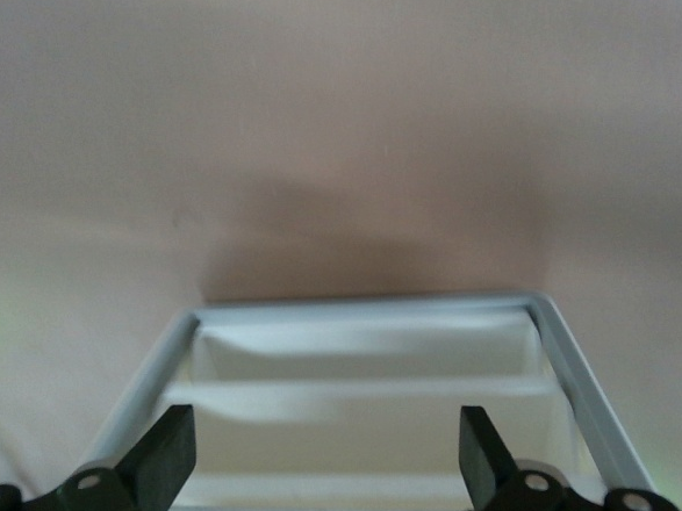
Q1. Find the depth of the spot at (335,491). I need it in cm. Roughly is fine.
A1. ~22 centimetres

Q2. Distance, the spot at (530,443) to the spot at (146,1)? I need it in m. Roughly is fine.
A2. ~0.35 metres

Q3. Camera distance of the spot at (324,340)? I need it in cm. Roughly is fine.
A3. ~34 centimetres

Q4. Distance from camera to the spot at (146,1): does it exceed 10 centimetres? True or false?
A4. true

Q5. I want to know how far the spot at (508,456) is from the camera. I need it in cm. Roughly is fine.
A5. ~11 centimetres

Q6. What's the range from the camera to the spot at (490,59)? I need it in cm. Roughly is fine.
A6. ~25 centimetres

